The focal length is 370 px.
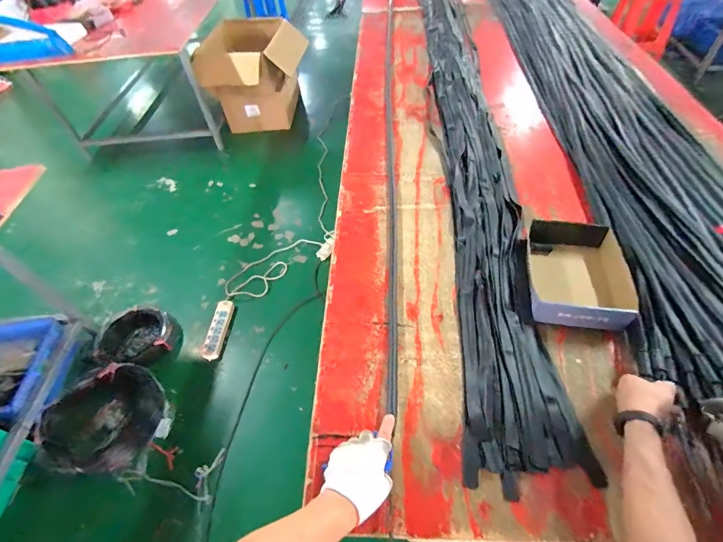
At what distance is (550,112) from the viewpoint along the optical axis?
4.281 ft

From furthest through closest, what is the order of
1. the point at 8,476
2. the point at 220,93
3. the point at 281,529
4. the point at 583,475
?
the point at 220,93, the point at 8,476, the point at 583,475, the point at 281,529

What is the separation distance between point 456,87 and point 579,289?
95.0 centimetres

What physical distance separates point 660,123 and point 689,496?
3.497 ft

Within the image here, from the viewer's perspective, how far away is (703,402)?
0.610 m

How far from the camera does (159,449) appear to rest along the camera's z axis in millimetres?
1399

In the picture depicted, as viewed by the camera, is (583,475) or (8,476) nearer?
(583,475)

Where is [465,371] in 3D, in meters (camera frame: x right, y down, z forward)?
(0.204, 0.197, 0.723)

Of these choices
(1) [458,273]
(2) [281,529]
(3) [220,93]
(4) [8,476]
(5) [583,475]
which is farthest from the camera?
(3) [220,93]

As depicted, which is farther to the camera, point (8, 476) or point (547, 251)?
point (8, 476)

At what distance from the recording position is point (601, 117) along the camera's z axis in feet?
3.904

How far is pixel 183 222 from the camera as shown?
2220mm

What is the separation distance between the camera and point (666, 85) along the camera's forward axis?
53.07 inches

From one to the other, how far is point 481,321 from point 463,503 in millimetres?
337

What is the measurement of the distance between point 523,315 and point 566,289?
136 millimetres

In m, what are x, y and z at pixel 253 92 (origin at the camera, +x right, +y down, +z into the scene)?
(-0.696, -1.147, 2.358)

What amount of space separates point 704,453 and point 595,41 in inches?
62.17

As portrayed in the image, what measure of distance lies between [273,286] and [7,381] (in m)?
1.193

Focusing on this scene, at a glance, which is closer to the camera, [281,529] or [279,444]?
[281,529]

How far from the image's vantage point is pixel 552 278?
2.785 feet

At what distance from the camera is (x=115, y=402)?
59.56 inches

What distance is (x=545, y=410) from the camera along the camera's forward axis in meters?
0.650

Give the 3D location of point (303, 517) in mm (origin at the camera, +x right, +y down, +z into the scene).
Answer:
(-74, 317, 473)
